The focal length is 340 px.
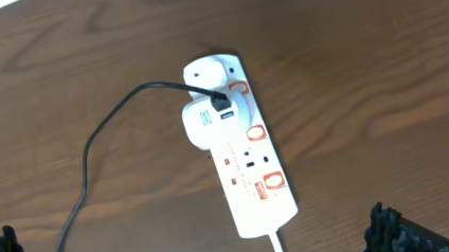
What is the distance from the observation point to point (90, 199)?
0.402m

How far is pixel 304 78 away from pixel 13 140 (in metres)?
0.384

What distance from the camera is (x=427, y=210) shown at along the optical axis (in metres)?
0.368

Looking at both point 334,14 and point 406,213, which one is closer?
point 406,213

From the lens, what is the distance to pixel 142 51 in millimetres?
444

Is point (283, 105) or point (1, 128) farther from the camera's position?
point (1, 128)

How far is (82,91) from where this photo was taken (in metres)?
0.439

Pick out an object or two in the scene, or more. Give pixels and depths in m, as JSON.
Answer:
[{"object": "white adapter", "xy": [198, 124], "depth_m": 0.354}]

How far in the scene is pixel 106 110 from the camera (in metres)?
0.429

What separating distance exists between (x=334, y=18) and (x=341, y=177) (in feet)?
0.621

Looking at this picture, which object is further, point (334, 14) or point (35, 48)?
point (35, 48)

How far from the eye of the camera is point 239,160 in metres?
0.370

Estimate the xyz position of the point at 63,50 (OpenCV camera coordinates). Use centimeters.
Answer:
(-22.4, -10.6, 45.7)

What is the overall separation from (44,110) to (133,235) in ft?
0.681

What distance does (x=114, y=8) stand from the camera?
0.465 metres

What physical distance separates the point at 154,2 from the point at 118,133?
18.5cm

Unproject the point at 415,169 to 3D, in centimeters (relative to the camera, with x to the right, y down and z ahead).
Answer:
(19.6, 4.6, 37.8)

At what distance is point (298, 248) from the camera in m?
0.369
